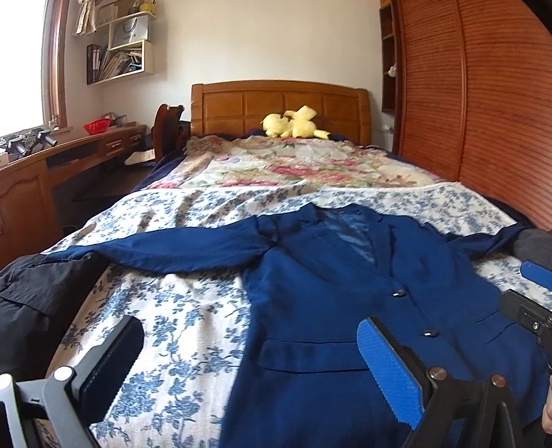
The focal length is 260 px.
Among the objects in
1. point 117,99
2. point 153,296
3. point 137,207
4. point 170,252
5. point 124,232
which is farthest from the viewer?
point 117,99

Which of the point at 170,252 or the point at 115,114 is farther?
the point at 115,114

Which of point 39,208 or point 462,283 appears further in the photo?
point 39,208

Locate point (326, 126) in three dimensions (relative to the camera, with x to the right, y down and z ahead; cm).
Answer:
(41.4, -78.0, 190.7)

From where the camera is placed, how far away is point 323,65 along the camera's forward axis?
1.811 meters

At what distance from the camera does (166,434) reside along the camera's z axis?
150 millimetres

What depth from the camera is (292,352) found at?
0.247 metres

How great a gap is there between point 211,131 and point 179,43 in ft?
2.881

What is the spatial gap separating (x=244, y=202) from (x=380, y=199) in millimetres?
451

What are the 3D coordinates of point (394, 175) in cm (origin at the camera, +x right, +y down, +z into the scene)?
(56.6, -23.9, 110.5)

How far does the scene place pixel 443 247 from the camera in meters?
0.468

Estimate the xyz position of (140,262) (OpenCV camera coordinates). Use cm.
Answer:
(-23.8, 6.5, 39.8)

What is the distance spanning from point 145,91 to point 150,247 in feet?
6.445

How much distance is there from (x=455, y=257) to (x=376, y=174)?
0.756 meters

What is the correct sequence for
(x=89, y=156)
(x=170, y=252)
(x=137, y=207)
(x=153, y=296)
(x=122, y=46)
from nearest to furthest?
(x=153, y=296) → (x=170, y=252) → (x=137, y=207) → (x=89, y=156) → (x=122, y=46)

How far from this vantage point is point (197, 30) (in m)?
1.581

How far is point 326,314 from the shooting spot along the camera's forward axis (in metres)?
0.310

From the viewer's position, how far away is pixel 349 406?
18.1cm

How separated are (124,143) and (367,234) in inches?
67.91

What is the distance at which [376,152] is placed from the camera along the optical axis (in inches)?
66.24

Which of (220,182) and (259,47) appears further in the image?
(259,47)

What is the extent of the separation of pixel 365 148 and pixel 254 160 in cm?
95.3

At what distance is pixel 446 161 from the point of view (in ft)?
3.875
